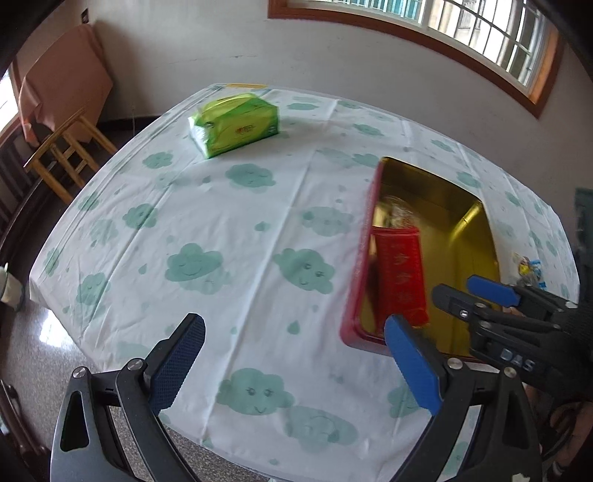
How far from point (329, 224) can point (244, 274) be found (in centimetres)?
11.3

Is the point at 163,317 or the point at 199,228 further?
the point at 199,228

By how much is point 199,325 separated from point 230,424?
0.124 meters

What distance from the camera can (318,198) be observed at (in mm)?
285

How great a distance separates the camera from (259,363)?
183 mm

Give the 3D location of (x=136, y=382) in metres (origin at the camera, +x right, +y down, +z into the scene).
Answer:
(-0.055, 0.045, 0.054)

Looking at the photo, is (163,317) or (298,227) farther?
(298,227)

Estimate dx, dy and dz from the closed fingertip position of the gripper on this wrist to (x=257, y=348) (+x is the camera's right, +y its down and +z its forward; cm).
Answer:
(-3.3, 5.2, 5.9)

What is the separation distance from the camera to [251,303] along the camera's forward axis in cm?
21.1

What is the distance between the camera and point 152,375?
0.061m

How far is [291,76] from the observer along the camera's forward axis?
0.960 m

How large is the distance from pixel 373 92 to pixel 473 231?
3.348 ft

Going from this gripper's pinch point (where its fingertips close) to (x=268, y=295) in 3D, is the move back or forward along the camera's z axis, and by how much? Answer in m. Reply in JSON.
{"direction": "forward", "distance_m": 0.087}

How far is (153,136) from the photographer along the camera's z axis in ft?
1.194

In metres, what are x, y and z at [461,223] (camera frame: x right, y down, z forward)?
(0.260, -0.044, 0.287)

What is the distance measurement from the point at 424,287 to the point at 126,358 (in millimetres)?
314

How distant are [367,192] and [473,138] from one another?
117.6 cm

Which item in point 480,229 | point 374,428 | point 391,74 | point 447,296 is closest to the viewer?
point 447,296

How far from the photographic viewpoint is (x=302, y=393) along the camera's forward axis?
17.1 centimetres

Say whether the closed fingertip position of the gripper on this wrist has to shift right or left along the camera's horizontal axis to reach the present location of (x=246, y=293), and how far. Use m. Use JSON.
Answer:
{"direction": "left", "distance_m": 0.047}

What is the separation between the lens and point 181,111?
422 mm

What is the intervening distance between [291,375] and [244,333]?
0.187 feet

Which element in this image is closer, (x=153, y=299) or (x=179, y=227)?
(x=153, y=299)

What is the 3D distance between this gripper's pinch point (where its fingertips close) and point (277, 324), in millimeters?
81

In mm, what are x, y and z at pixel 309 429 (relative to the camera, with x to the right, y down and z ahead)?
(12, 154, 153)

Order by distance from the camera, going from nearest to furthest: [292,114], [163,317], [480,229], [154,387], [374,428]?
[154,387]
[374,428]
[163,317]
[480,229]
[292,114]

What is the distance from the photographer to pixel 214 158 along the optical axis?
0.318 meters
